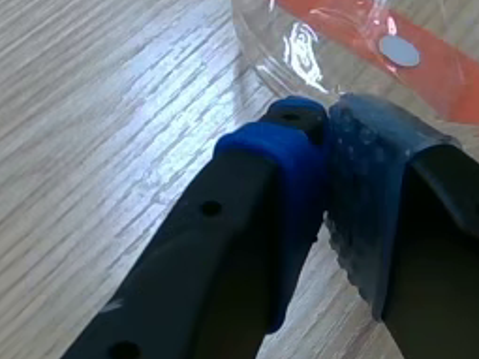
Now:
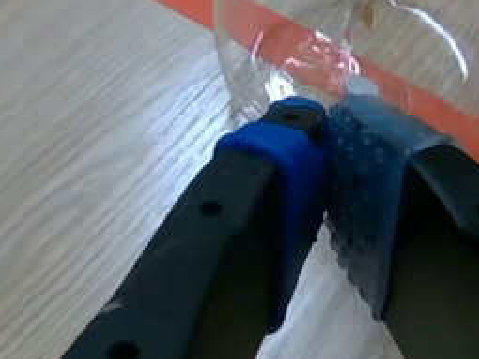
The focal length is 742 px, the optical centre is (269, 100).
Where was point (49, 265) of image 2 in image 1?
out of view
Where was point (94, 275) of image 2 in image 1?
[56, 268]
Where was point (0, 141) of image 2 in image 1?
out of view
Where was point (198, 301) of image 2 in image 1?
on the gripper
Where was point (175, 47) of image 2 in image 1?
out of view
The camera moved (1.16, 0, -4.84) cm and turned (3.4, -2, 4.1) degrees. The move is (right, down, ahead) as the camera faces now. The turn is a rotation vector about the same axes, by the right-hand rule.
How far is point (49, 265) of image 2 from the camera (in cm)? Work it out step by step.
Same point in image 1: out of view, so can't triangulate
Depth ≈ 21.5 cm
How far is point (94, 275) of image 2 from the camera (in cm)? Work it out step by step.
Same point in image 1: (56, 268)
Lens distortion: small
Without the rotation = (56, 268) rotated by (-3.4, 2, -4.1) degrees = (95, 327)
Shift in y = 327 − 275 = 52 px
Pixels from centre = 327 − 100 = 227 px
Depth = (focal length × move down − pixels from centre × move ahead) ÷ shift = (742 × 0 − 227 × (-4.84)) ÷ 52 = (0 − (-1098.68)) ÷ 52 = 1098.68 ÷ 52 = 21.1 cm
